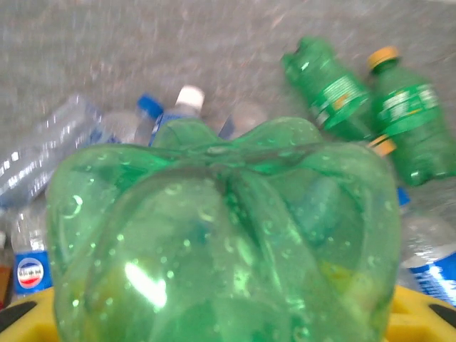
the green label at (345, 94) breadth: 39 millimeters.
distance camera to the green plastic bottle at (407, 110): 284 millimeters.
depth to the green label at (345, 94): 291 millimeters.
